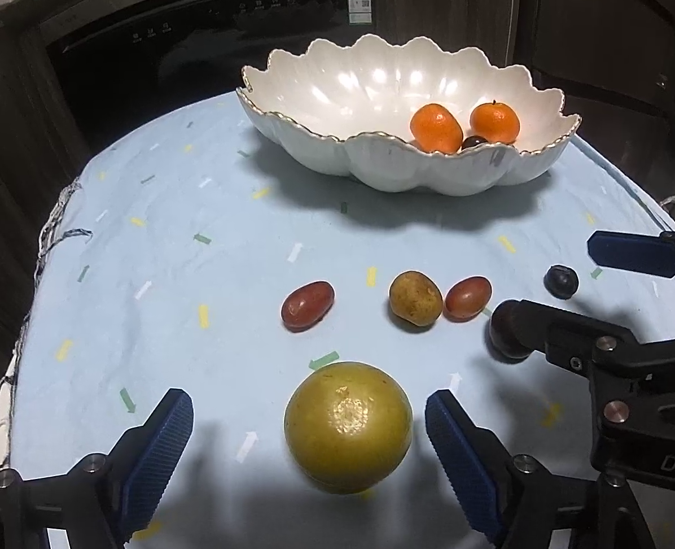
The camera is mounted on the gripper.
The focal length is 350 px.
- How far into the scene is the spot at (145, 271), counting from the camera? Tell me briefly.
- Maybe 20.0 cm.
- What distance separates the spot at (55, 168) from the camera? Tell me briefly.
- Maybe 46.2 cm.
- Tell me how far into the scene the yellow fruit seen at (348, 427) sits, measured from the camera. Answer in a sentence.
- I'd say 10.0 cm.
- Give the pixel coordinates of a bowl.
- (312, 148)
